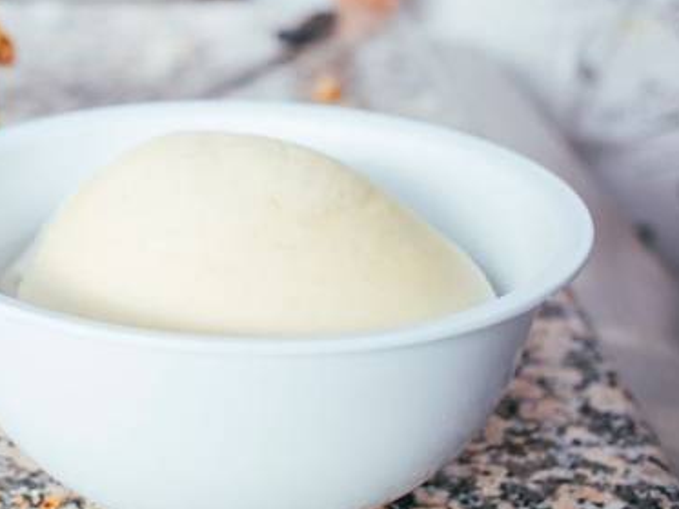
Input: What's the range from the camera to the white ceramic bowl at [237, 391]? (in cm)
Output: 61.7 cm
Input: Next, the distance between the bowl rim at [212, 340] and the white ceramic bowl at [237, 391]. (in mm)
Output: 22 mm
